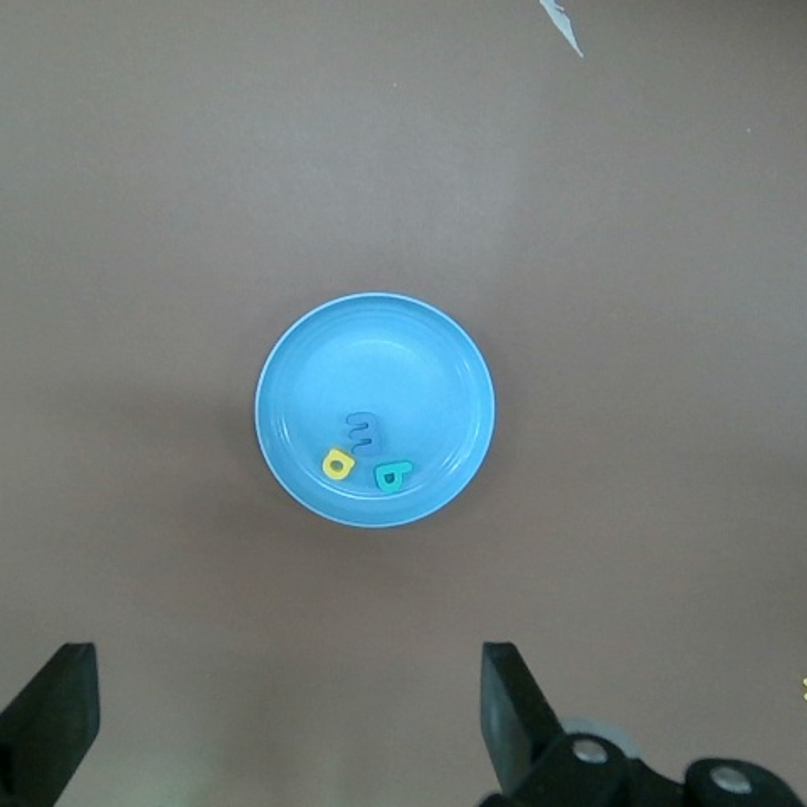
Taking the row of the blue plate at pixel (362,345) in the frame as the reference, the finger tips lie below it.
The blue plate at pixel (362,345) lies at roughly 55cm from the camera.
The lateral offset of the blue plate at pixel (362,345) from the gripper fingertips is 3cm right.
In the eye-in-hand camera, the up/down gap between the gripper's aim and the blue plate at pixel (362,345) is 8cm up.
